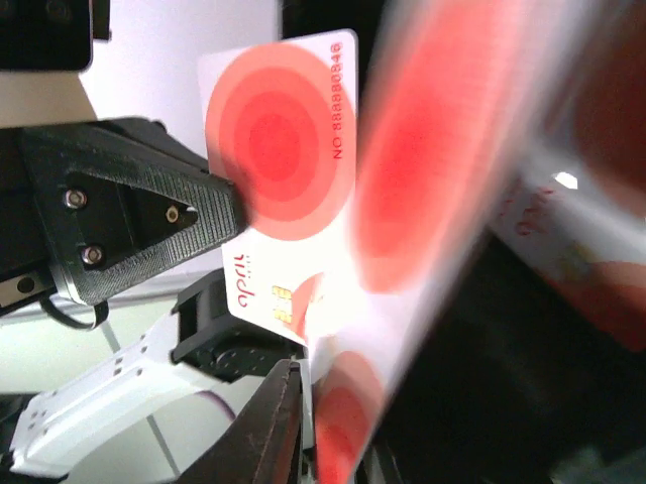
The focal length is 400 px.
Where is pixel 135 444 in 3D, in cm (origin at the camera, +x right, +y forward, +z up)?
(-52.8, 109.2, -56.1)

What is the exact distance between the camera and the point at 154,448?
112.8 cm

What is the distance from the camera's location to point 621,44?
3.57 inches

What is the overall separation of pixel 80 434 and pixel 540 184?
390 millimetres

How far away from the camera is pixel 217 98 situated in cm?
11.5

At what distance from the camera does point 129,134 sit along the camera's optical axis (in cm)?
14.6

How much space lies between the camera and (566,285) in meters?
0.118

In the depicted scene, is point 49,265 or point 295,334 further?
point 49,265

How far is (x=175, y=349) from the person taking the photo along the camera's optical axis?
0.999ft

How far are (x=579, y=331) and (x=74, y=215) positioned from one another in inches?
6.63

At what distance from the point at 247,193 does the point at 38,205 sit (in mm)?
80

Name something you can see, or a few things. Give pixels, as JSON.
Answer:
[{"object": "blurred red-and-white card", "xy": [434, 202]}]

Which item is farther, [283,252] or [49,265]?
[49,265]

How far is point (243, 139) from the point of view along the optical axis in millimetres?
116

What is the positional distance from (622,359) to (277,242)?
10.3 centimetres

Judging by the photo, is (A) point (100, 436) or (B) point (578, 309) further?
(A) point (100, 436)

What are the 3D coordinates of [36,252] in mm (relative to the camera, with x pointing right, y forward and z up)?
(-108, 147, -3)

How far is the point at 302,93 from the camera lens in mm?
103
